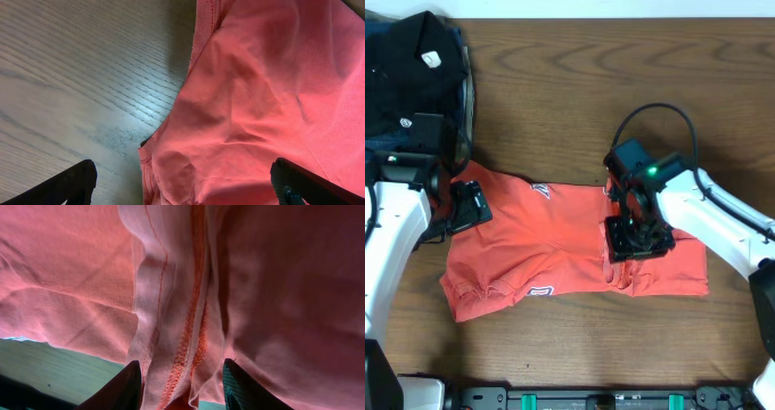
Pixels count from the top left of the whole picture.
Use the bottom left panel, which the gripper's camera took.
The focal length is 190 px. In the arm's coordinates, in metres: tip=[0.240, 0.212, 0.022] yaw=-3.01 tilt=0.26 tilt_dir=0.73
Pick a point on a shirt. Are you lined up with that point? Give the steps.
Shirt: at (274, 290)
Going straight down, the gripper lands at: (183, 362)
Gap right in the image ≈ 0.040 m
Gap up in the image ≈ 0.040 m
Image right, in the arm's axes = (cos(yaw), sin(yaw)) = (cos(-3.01), sin(-3.01)) = (-0.991, -0.131)
Image up, in the arm's axes = (-sin(yaw), cos(yaw)) = (0.131, -0.991)
Move = gap right × image right + gap up × image up = 0.040 × (-0.991, -0.131) + 0.040 × (0.131, -0.991) = (-0.034, -0.045) m
Target = tip + move = (0.240, 0.212) + (-0.034, -0.045) = (0.206, 0.167) m
Length of the move = √((-0.034)² + (-0.045)²) = 0.056 m
Lined up (within 0.02 m)? 0.056 ≥ 0.02, so no
